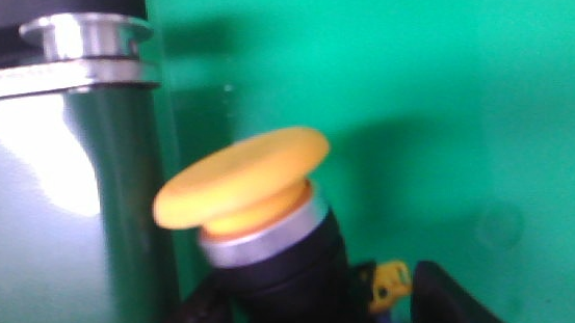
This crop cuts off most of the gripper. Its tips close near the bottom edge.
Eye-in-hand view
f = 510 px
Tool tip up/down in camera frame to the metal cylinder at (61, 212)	Up
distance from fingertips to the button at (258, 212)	0.03 meters
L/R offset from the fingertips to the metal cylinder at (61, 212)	Left: 0.06 meters
